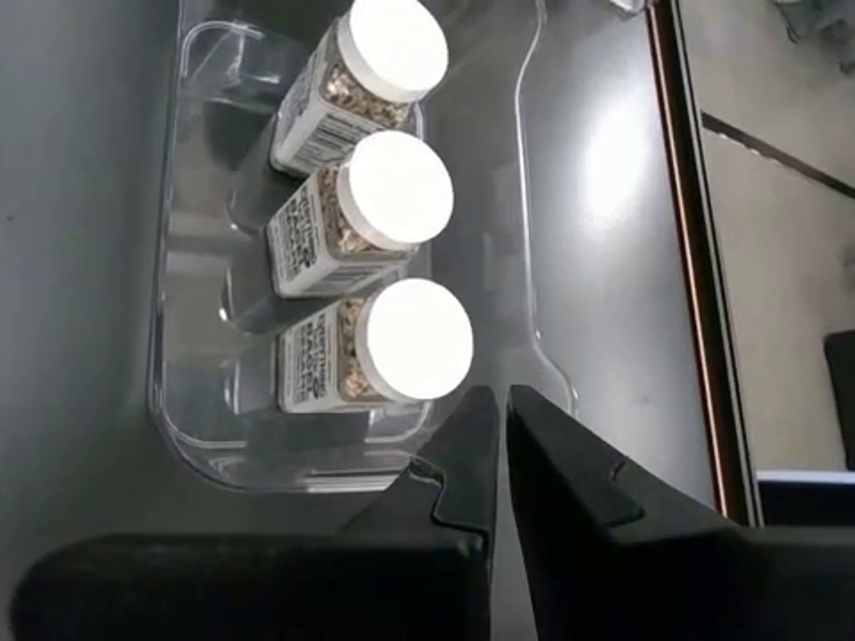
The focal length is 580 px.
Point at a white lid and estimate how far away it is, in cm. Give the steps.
Pixel: (390, 34)
Opposite edges: (341, 51), (446, 51)
Apparent size = 446 - 341 = 105 px
Actual size ≈ 4.6 cm
Distance = focal length · actual size / apparent size = 580 · 4.6 / 105 = 25.4 cm
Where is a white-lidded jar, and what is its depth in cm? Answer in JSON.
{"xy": [378, 353], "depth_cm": 20.6}
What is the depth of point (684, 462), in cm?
46.0
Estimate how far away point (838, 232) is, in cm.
272.1
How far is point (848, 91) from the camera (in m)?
3.183
